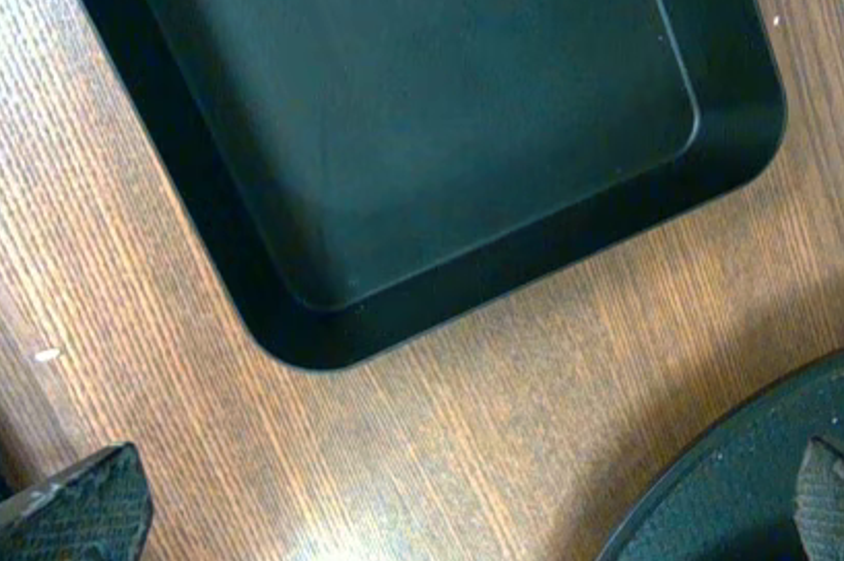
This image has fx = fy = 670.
Q: Please find the distance between the black rectangular tray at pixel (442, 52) and the gripper's fingertips. I need it in inches. Just the number.
A: 6.9
